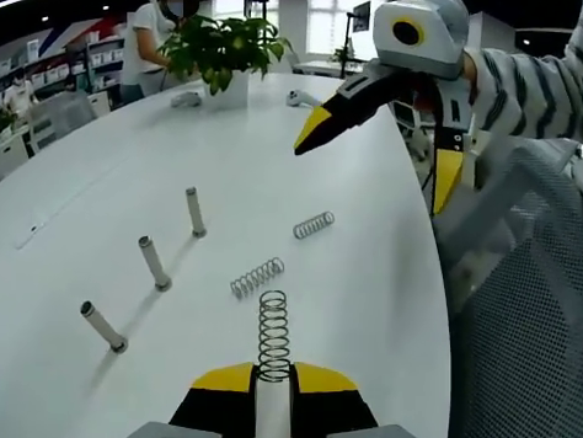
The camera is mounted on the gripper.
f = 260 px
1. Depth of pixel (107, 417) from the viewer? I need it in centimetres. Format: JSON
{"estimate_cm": 11.3}
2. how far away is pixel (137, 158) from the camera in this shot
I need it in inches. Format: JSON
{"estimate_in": 18.3}
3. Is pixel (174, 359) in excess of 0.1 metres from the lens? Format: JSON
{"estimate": true}
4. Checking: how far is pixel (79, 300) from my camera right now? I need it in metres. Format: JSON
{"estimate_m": 0.192}
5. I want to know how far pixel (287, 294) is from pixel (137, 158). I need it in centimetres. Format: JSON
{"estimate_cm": 44.4}
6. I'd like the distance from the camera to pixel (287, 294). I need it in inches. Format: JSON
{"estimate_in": 8.8}
